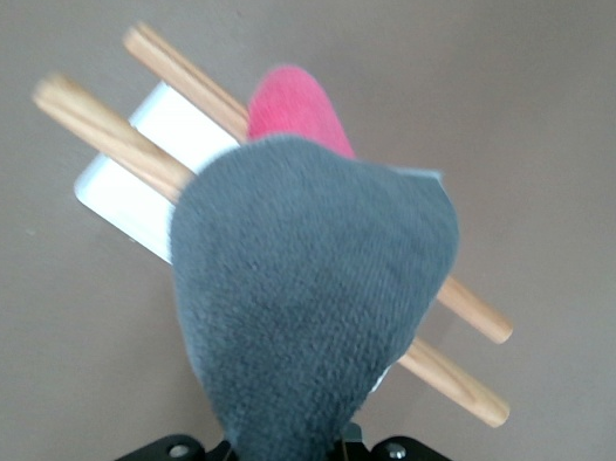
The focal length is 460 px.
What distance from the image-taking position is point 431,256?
124 millimetres

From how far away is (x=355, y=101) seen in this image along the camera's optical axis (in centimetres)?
32.9

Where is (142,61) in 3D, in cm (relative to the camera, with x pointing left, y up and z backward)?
(7.1, 7.3, -19.8)

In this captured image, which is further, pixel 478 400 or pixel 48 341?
pixel 48 341

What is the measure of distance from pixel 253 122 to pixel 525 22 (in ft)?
0.949

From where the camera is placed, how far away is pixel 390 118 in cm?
33.6

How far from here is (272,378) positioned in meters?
0.102

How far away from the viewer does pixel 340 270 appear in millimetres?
113

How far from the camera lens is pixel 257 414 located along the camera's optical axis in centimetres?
9.9

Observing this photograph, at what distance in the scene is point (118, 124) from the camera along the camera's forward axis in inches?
6.57

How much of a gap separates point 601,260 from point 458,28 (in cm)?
23.5

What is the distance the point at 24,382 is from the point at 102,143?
0.190 m

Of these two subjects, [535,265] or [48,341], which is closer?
[48,341]

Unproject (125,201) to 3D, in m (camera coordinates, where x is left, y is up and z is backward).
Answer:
(0.113, 0.018, -0.287)

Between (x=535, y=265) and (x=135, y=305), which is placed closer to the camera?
(x=135, y=305)

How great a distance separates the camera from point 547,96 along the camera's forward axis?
1.218ft

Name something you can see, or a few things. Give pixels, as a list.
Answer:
- rack (127, 184)
